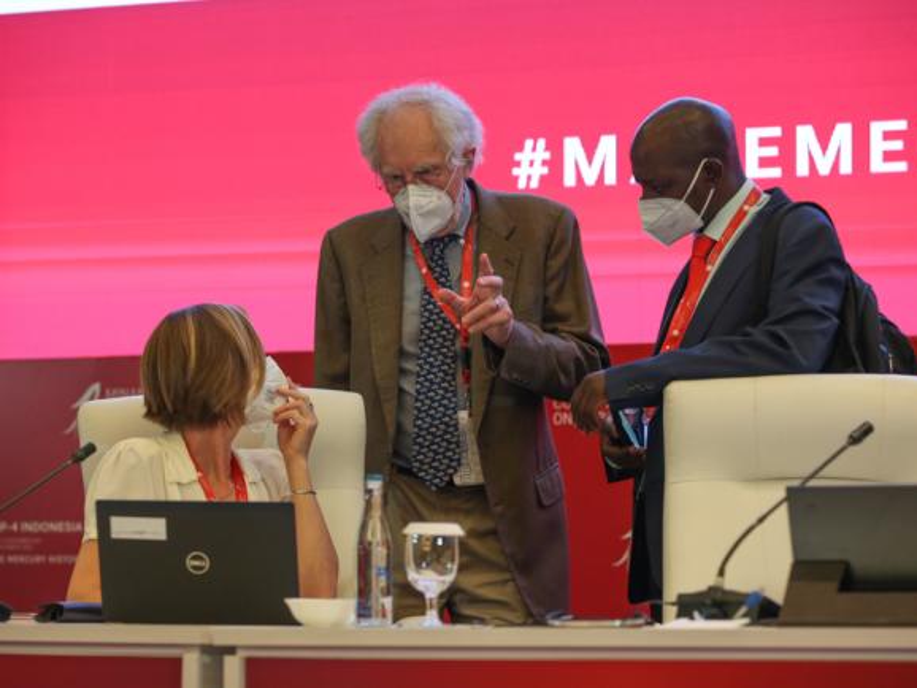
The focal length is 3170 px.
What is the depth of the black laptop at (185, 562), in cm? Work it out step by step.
Opposite edges: (100, 563), (297, 565)
Actual size parallel to the image plane ≈ 27.2 cm
Size in the image = √((297 − 100)² + (565 − 563)²) = 197 px
Depth = focal length × actual size ÷ size in the image = 3170 × 27.2 ÷ 197 = 437.7 cm
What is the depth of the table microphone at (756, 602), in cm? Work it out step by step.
Opposite edges: (679, 619), (874, 425)
Actual size parallel to the image plane ≈ 37.2 cm
Size in the image = √((874 − 679)² + (619 − 425)²) = 275 px
Depth = focal length × actual size ÷ size in the image = 3170 × 37.2 ÷ 275 = 428.8 cm
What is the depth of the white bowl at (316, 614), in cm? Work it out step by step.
Opposite edges: (289, 611), (355, 611)
Actual size parallel to the image plane ≈ 8.8 cm
Size in the image = 355 − 289 = 66 px
Depth = focal length × actual size ÷ size in the image = 3170 × 8.8 ÷ 66 = 422.7 cm
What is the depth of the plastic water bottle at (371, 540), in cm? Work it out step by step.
Opposite edges: (373, 473), (373, 626)
Actual size parallel to the image plane ≈ 23.4 cm
Size in the image = 626 − 473 = 153 px
Depth = focal length × actual size ÷ size in the image = 3170 × 23.4 ÷ 153 = 484.8 cm
